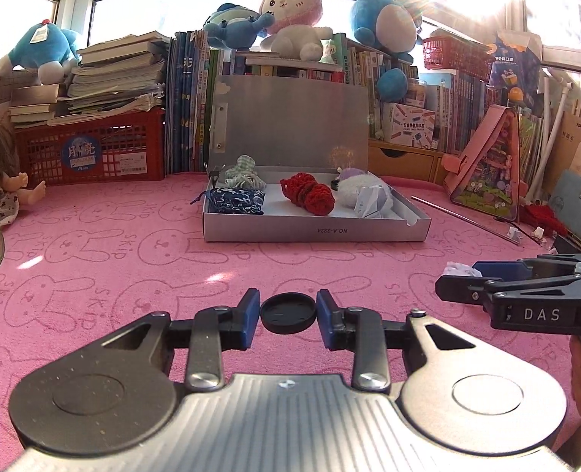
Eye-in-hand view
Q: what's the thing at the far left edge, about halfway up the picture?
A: a doll, partly cut off
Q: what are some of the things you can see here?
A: plush toys, books, baskets, a shallow box, pink tablecloth
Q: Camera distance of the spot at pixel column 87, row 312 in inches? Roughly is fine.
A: 8
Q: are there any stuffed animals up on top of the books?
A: yes, a few plush toys are sitting up there.
